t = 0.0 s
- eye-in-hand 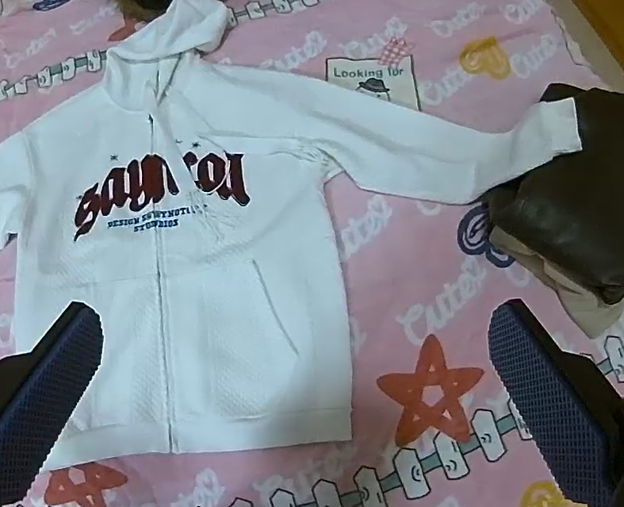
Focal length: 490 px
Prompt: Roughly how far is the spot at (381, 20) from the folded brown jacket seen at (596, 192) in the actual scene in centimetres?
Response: 57.7cm

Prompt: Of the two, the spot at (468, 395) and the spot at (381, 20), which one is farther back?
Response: the spot at (381, 20)

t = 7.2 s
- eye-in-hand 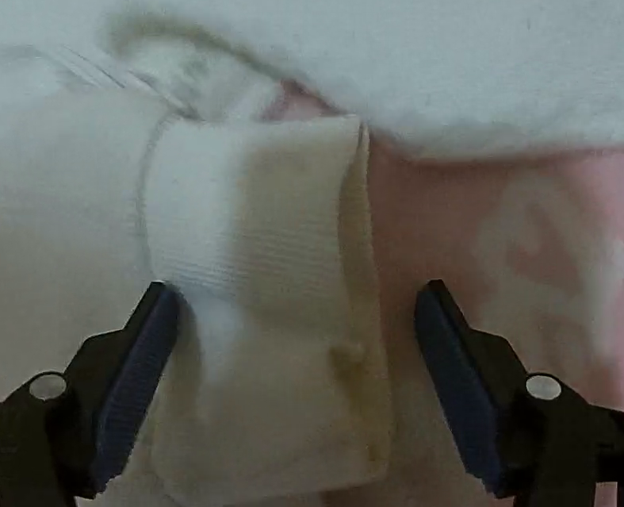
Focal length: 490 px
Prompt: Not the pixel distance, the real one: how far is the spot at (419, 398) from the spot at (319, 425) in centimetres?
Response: 2.8cm

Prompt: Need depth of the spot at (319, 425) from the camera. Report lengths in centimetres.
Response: 11.6cm

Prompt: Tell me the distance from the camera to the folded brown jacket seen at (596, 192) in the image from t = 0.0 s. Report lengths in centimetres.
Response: 62.2cm

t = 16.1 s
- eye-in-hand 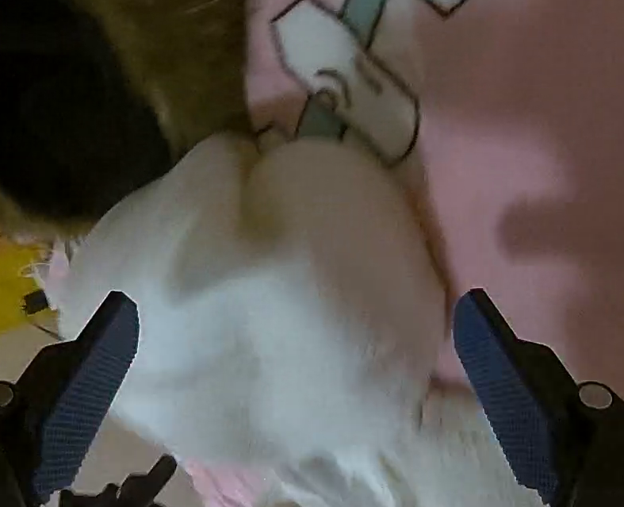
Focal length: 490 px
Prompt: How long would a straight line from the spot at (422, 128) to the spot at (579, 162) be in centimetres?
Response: 5.2cm

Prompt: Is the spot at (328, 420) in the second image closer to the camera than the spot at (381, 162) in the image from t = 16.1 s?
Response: yes

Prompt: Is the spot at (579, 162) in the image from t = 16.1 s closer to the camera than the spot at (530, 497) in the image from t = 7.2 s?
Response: no

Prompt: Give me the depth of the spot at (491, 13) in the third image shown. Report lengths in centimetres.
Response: 10.9cm

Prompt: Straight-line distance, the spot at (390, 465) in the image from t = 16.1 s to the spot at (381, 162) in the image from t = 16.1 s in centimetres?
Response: 13.7cm

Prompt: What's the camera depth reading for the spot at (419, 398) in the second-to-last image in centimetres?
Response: 12.5cm

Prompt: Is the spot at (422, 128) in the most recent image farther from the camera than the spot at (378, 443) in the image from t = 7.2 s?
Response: yes

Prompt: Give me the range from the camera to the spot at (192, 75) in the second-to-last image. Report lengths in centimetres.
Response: 14.6cm

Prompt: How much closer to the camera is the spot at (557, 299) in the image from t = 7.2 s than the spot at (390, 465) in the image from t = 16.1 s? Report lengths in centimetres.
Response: 8.7cm

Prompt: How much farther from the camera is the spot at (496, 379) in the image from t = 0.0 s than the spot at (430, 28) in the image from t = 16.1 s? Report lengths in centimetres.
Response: 54.9cm

